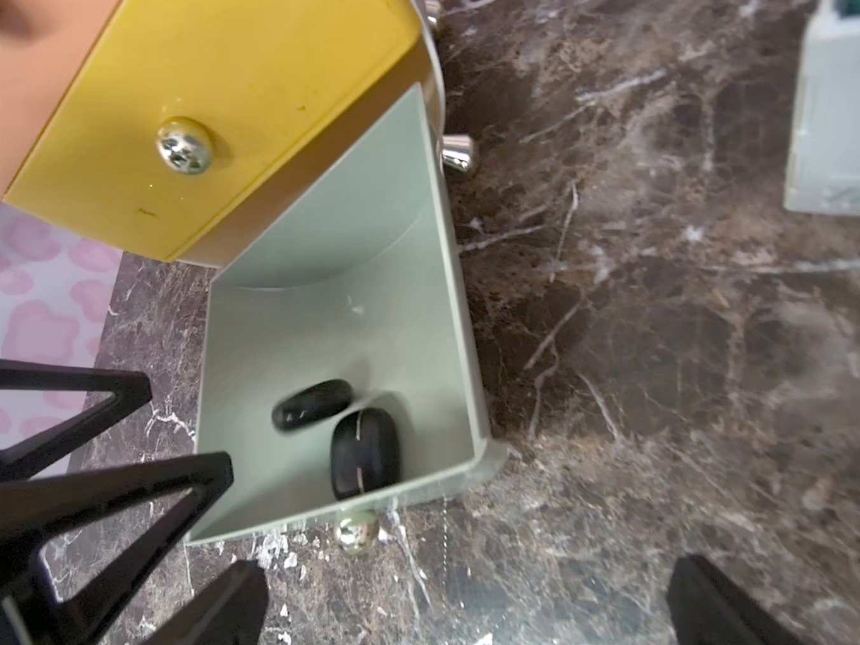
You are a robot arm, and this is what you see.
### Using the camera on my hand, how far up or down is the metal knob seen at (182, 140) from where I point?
Up 7.9 cm.

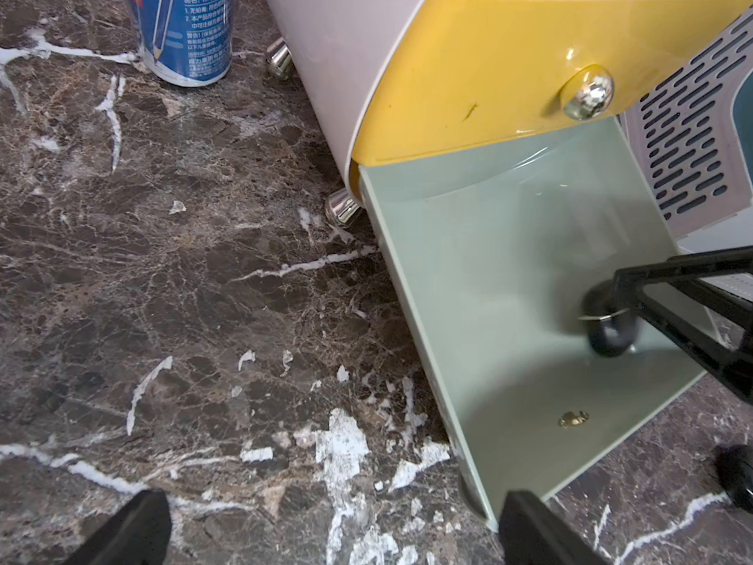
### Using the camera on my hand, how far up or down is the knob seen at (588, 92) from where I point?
Up 8.0 cm.

